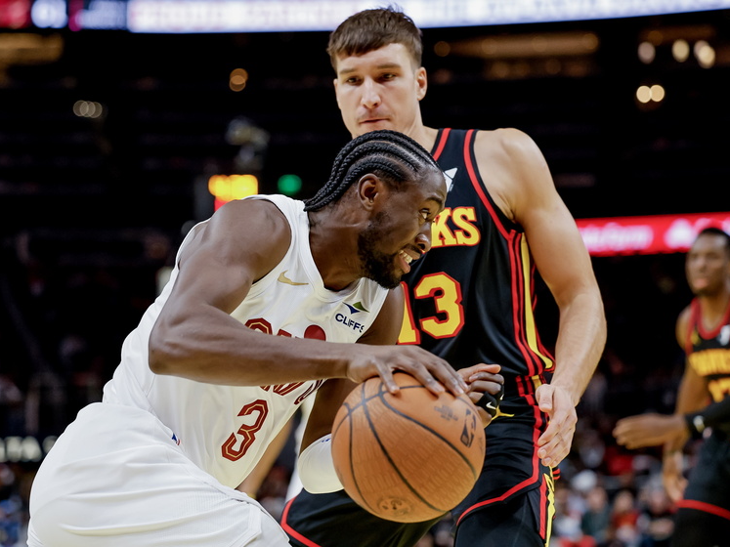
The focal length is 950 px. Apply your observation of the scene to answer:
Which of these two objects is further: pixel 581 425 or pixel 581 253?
pixel 581 425

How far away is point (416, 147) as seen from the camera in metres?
2.89

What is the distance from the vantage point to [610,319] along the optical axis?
1988 centimetres

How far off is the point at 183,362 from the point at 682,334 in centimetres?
506

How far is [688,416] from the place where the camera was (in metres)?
5.75

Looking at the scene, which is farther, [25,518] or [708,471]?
[25,518]

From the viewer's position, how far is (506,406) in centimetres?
348

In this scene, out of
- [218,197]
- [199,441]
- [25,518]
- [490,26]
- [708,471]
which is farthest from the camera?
[490,26]

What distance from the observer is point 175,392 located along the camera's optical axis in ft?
8.81

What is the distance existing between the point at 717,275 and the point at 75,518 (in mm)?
4903

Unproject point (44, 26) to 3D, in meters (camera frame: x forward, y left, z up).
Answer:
(16.80, 5.64, 4.34)

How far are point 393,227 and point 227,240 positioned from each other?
51 centimetres

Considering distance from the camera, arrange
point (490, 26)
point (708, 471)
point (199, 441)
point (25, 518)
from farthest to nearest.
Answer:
point (490, 26) → point (25, 518) → point (708, 471) → point (199, 441)

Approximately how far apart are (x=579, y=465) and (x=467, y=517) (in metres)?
12.2

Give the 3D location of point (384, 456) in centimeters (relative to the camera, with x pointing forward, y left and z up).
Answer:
(244, -5, -47)

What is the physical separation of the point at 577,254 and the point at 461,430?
134 cm

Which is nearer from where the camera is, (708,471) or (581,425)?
(708,471)

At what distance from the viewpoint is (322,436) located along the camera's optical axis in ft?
10.3

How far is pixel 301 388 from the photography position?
2888mm

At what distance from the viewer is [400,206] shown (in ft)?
9.06

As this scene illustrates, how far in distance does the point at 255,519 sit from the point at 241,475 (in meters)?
0.49

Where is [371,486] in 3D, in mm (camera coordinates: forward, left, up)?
(2500, -18, -560)

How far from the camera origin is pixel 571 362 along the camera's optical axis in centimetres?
328
